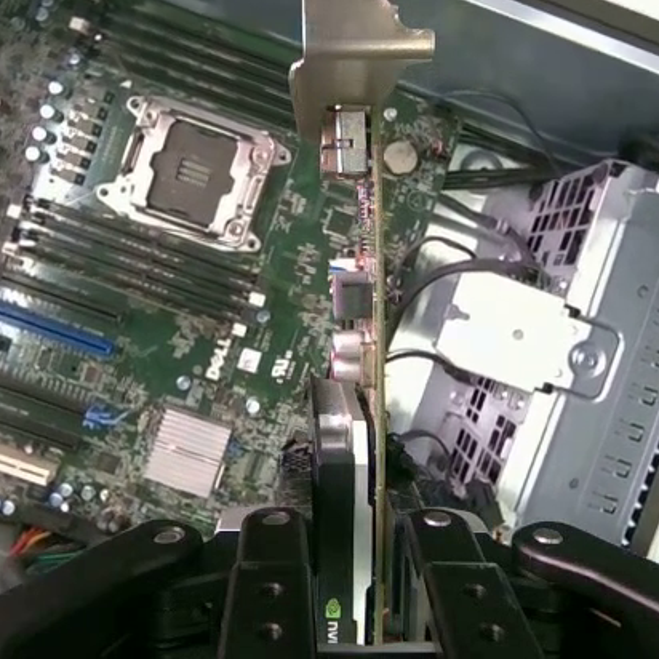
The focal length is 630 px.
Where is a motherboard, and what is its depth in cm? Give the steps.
Pixel: (104, 346)
Edge pixels: (72, 514), (174, 6)
Apparent span = √((174 − 72)² + (514 − 6)²) = 518 px
True span ≈ 31.1 cm
Depth = focal length × true span ÷ apparent span = 630 × 31.1 ÷ 518 = 37.8 cm
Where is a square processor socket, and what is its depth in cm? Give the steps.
Pixel: (191, 179)
Edge pixels: (126, 150), (259, 196)
Apparent span = √((259 − 126)² + (196 − 150)²) = 141 px
True span ≈ 8.4 cm
Depth = focal length × true span ÷ apparent span = 630 × 8.4 ÷ 141 = 37.5 cm
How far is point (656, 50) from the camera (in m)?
0.237
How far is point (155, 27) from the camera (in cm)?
37.4
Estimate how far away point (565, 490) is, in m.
0.307
